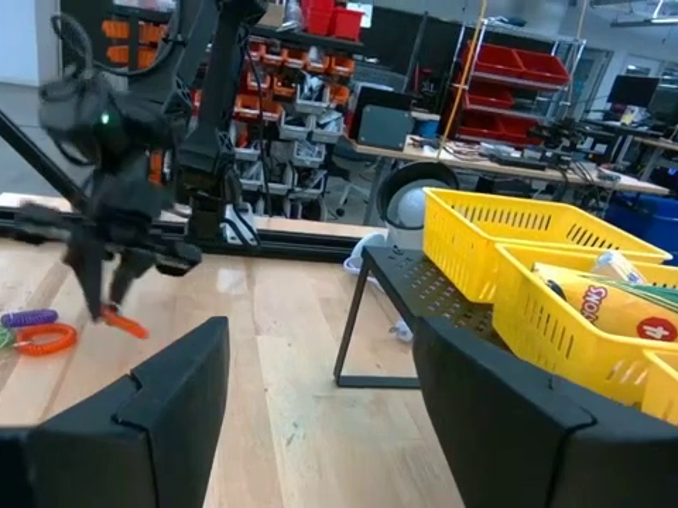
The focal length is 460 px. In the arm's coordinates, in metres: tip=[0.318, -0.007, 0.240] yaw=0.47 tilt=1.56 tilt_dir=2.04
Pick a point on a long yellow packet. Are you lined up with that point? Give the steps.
Long yellow packet: at (651, 312)
Spot straight below the gripper: below the picture
Gap right in the picture ≈ 0.180 m
Gap up in the picture ≈ 0.102 m
Picture right, in the arm's axes = (cos(yaw), sin(yaw)) = (cos(0.47), sin(0.47)) = (0.892, 0.453)
Picture up, in the arm's axes = (-sin(yaw), cos(yaw)) = (-0.453, 0.892)
Move = gap right × picture right + gap up × picture up = 0.180 × (0.892, 0.453) + 0.102 × (-0.453, 0.892) = (0.114, 0.173) m
Goal = tip + move = (0.318, -0.007) + (0.114, 0.173) = (0.432, 0.166) m
Length of the move = √(0.114² + 0.173²) = 0.207 m
Lined up (within 0.02 m)? 0.207 ≥ 0.02, so no
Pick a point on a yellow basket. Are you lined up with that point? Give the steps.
Yellow basket: at (520, 218)
Spot straight below the gripper: below the picture
Gap right in the picture ≈ 0.218 m
Gap up in the picture ≈ 0.303 m
Picture right, in the arm's axes = (cos(yaw), sin(yaw)) = (cos(0.47), sin(0.47)) = (0.892, 0.453)
Picture up, in the arm's axes = (-sin(yaw), cos(yaw)) = (-0.453, 0.892)
Move = gap right × picture right + gap up × picture up = 0.218 × (0.892, 0.453) + 0.303 × (-0.453, 0.892) = (0.057, 0.369) m
Goal = tip + move = (0.318, -0.007) + (0.057, 0.369) = (0.375, 0.362) m
Length of the move = √(0.057² + 0.369²) = 0.373 m
Lined up (within 0.02 m)? 0.373 ≥ 0.02, so no
